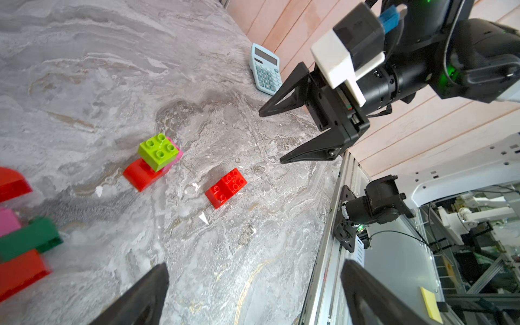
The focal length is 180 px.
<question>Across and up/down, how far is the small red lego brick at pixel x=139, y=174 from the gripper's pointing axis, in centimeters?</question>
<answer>left 14.7 cm, then down 2.5 cm</answer>
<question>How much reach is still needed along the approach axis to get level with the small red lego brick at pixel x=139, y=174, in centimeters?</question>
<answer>14.1 cm</answer>
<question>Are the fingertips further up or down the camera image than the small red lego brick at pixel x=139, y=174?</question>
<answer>down</answer>
